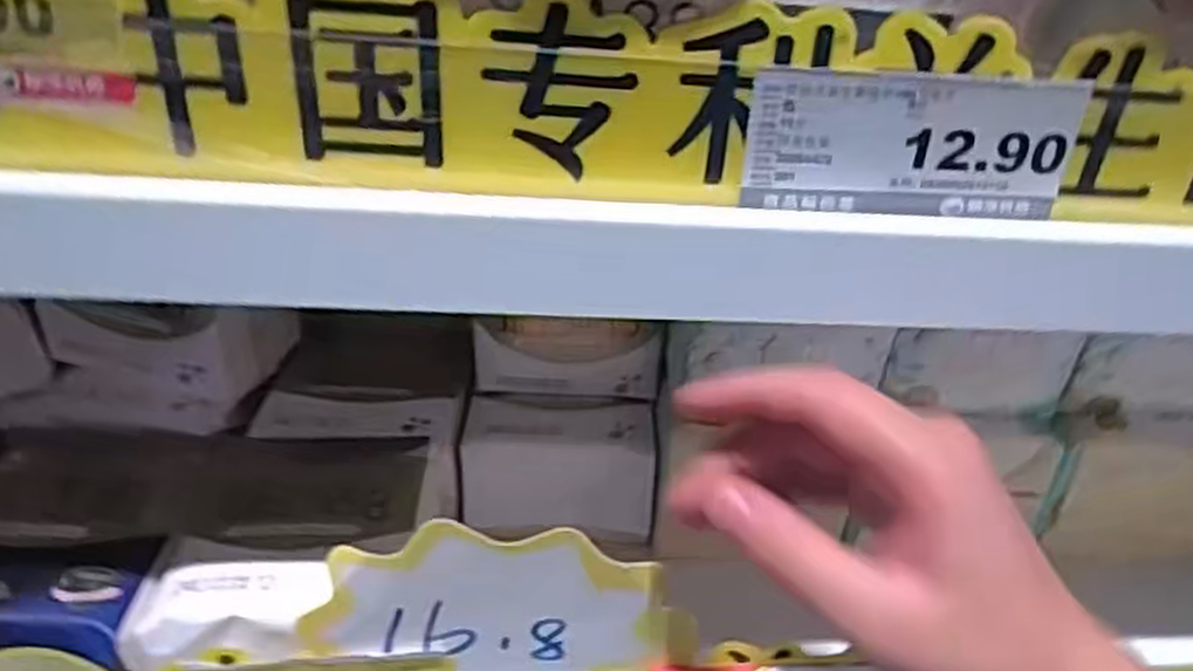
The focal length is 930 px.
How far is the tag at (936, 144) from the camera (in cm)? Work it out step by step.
Edge pixels: (745, 138), (1070, 153)
Physical size ≈ 8.6 cm
Apparent size = sqrt((1070 - 745)^2 + (153 - 138)^2) = 325 px
Depth = focal length * physical size / apparent size = 930 * 8.6 / 325 = 24.6 cm
